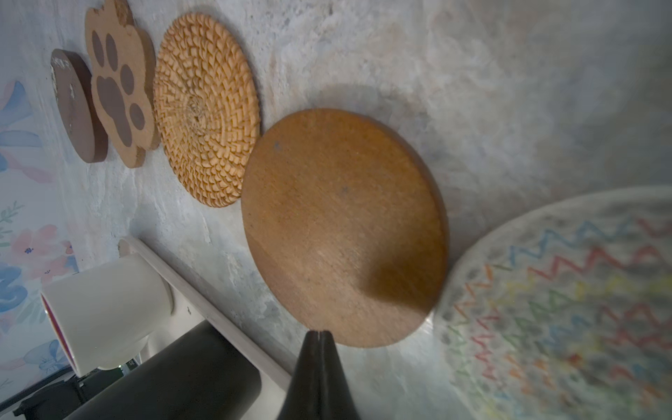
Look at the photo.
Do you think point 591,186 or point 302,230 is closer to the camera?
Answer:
Point 591,186.
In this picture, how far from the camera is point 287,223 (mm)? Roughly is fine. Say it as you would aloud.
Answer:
One hundred twenty-two millimetres.
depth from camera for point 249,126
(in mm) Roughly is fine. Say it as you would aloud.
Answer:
One hundred twenty-eight millimetres.
